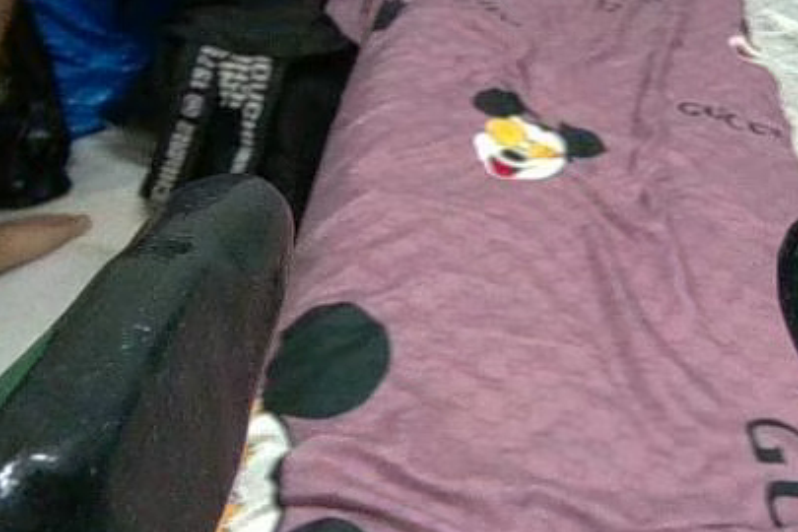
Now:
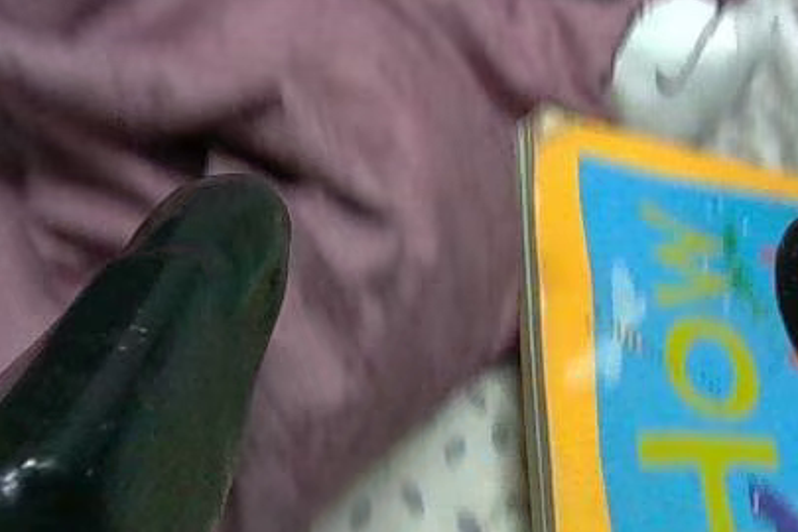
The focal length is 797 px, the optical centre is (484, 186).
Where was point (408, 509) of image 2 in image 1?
out of view
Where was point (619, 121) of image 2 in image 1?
out of view
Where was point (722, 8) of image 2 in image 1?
out of view
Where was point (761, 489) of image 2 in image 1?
out of view
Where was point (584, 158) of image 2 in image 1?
out of view
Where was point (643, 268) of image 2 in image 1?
out of view
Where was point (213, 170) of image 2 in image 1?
out of view
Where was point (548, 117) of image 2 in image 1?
out of view
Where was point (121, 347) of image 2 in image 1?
on the gripper
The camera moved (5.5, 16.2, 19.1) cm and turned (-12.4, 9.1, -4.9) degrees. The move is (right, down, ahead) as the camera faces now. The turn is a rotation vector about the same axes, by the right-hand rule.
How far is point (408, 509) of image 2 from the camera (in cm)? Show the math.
Same point in image 1: out of view, so can't triangulate
Depth ≈ 18.9 cm
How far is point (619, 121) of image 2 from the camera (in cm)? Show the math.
Same point in image 1: out of view, so can't triangulate
Depth ≈ 26.1 cm
